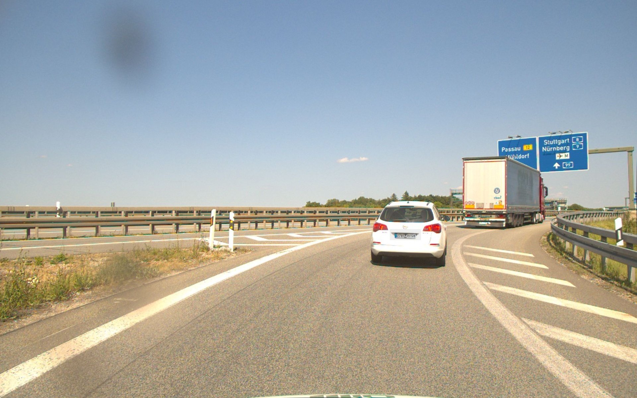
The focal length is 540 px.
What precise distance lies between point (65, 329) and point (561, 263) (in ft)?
40.1

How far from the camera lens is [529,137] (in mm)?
63170

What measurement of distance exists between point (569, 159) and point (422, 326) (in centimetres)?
6053

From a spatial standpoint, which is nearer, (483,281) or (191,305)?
(191,305)

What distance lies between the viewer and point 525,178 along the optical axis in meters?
36.7

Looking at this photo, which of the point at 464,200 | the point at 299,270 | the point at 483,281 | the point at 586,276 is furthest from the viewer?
the point at 464,200

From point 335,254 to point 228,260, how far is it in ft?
10.7

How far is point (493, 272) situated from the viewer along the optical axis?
11.8 meters

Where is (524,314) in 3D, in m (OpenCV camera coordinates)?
(2.79, 1.58, 7.46)

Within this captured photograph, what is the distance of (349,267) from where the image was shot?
11905 mm

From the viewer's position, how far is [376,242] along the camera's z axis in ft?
38.9

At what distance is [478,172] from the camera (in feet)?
103

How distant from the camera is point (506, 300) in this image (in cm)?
852

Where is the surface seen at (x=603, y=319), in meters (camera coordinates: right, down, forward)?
(3.83, 1.61, 7.31)

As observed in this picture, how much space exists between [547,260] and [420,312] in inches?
335

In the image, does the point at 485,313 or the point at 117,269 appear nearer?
the point at 485,313

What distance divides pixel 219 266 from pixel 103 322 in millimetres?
5284

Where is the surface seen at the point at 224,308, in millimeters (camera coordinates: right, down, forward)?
(-1347, 1466, 7268)

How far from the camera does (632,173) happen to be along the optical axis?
57483 millimetres

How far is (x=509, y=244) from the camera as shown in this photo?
19367mm

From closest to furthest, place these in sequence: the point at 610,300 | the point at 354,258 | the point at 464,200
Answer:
the point at 610,300, the point at 354,258, the point at 464,200

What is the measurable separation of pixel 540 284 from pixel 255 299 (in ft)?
18.7
